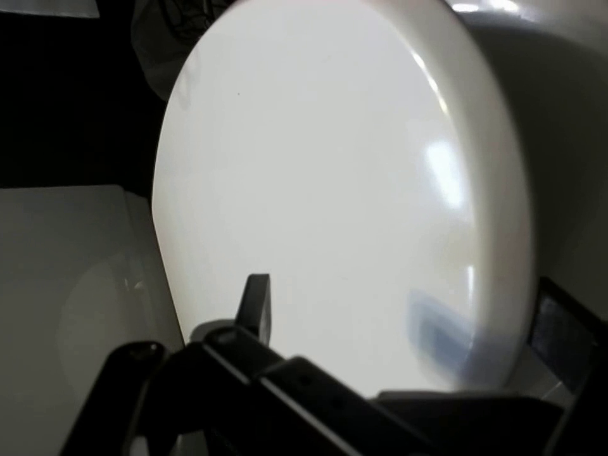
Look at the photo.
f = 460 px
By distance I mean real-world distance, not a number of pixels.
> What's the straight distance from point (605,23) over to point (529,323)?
Point (529,323) lies at a distance from point (605,23) of about 0.131 m.
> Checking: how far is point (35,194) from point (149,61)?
Point (35,194) and point (149,61) are 0.372 m apart.
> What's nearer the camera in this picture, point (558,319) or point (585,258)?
Measured from the camera, the closer of point (558,319) and point (585,258) is point (558,319).
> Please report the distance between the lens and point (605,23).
Measured from the camera, point (605,23) is 0.189 m away.
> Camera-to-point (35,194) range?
The estimated depth of point (35,194) from the camera is 0.581 m.
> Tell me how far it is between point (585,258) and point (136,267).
The distance separating point (585,258) and point (136,267) is roughly 0.562 m.
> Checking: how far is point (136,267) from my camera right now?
The scene depth at point (136,267) is 0.633 m.
